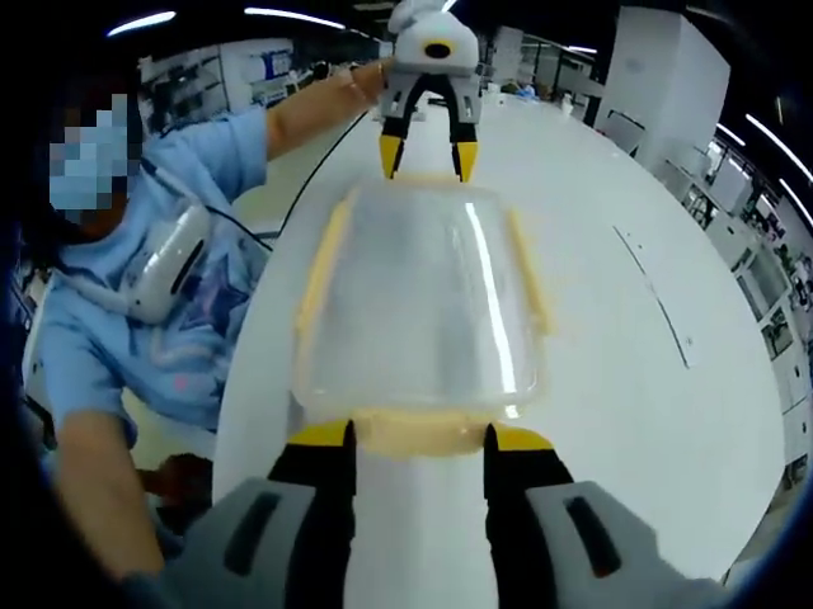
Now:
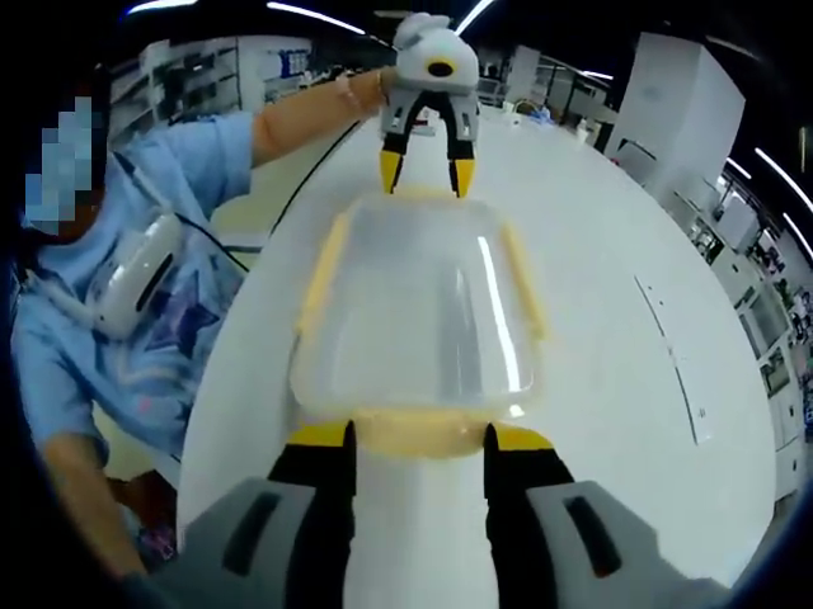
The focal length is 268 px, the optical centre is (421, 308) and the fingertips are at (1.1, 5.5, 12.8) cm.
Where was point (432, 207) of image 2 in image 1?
[434, 193]
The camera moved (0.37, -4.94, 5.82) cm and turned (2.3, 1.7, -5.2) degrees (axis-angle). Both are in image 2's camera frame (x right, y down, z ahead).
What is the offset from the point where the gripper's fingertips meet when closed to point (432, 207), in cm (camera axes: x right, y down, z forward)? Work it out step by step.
Same point in image 1: (434, 193)
Lens distortion: too large to triangulate
Depth by eye ≈ 26.7 cm
Right of the camera ≈ 1.1 cm
Down from the camera ≈ -10.6 cm
From the fingertips = (right, down, depth) - fingertips = (1.1, -10.6, 26.7) - (1.1, 5.5, 12.8) = (0.0, -16.1, 13.9) cm
Is that point where the fingertips would close? no
